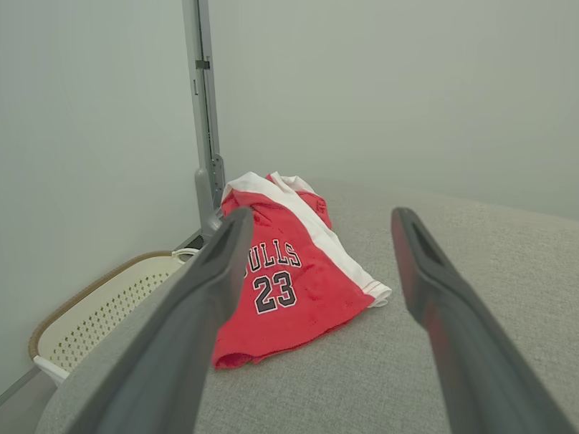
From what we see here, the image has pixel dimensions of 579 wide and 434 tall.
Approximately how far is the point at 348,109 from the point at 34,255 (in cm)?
66.8

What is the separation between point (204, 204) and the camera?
3.064ft

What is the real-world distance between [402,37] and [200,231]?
2.228ft

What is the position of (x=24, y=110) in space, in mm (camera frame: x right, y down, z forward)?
(-374, -150, 490)

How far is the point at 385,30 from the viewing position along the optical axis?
2.286 ft

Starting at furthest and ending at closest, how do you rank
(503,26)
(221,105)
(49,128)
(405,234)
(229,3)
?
(221,105), (229,3), (503,26), (49,128), (405,234)

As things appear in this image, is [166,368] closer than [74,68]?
Yes

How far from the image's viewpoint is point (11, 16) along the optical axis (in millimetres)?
445

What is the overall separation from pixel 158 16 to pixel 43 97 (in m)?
0.285

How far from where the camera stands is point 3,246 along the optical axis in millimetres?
507

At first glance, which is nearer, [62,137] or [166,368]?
[166,368]

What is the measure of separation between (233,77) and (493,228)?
0.711m

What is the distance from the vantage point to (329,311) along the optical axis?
0.987ft

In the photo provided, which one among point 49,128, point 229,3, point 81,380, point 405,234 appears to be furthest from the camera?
point 229,3

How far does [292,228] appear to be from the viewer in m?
0.348

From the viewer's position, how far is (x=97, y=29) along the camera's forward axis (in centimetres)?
55.9

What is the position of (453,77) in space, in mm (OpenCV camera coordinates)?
(336, -287, 686)

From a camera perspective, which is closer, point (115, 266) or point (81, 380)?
point (81, 380)

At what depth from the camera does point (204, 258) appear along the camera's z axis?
8.6 cm

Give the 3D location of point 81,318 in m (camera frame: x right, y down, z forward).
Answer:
(-0.360, 0.175, 0.622)

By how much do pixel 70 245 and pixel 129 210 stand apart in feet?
0.435

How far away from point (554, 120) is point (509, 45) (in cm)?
17.4

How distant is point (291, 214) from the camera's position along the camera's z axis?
0.354m
